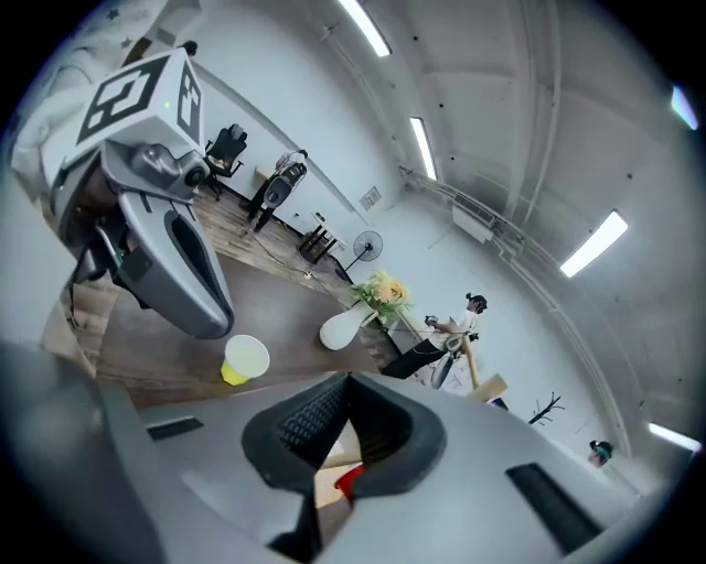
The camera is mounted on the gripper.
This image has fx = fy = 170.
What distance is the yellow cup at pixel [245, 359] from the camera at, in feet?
About 0.7 feet
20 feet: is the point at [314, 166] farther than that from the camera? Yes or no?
No
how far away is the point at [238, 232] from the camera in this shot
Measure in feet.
About 6.2 feet
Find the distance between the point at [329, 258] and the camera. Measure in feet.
About 14.1 feet
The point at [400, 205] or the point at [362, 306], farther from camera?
The point at [400, 205]
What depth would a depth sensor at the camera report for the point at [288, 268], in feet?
About 7.8 feet
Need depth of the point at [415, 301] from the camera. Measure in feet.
About 10.5 feet
